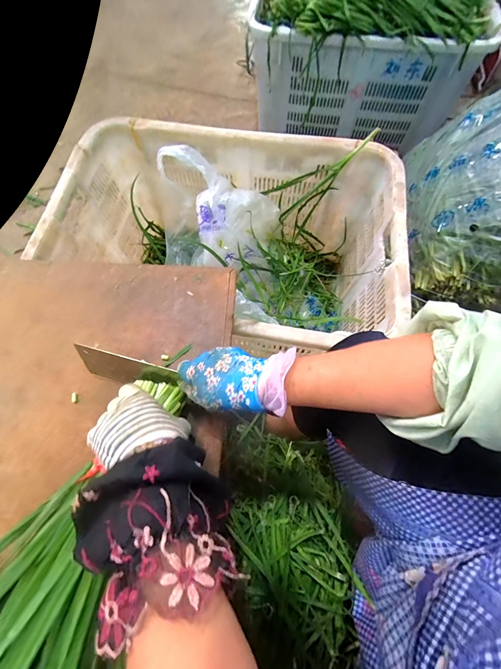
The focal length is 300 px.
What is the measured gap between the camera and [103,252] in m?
0.718

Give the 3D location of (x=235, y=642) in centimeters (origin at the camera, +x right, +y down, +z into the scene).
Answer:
(-1.0, 20.1, 19.7)

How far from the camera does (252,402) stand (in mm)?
313

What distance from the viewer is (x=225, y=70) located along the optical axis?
1217mm

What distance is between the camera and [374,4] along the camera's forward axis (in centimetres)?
71.1

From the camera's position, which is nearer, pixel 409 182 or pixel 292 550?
pixel 292 550

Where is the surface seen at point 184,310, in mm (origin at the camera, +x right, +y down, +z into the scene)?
(-101, -37, 465)

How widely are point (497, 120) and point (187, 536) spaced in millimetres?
910

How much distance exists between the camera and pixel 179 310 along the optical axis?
465mm

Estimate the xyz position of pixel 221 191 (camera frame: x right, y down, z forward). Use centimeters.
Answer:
(-6.0, -29.2, 61.6)

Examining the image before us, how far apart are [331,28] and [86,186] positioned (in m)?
0.682

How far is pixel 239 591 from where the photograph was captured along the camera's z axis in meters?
0.467

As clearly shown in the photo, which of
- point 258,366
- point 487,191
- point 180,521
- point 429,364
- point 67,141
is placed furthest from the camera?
point 67,141

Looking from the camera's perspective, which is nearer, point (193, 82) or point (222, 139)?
point (222, 139)

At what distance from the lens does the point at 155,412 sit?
32.3 cm

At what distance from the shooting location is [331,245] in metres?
0.853

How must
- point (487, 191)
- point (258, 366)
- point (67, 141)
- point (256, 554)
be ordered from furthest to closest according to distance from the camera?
point (67, 141) → point (487, 191) → point (256, 554) → point (258, 366)

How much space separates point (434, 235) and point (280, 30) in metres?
0.642

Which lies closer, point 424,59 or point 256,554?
point 256,554

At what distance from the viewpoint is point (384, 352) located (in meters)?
0.281

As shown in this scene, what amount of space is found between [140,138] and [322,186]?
0.426 meters

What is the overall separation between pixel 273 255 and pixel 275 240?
0.050 meters

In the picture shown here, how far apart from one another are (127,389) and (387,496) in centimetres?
33.8
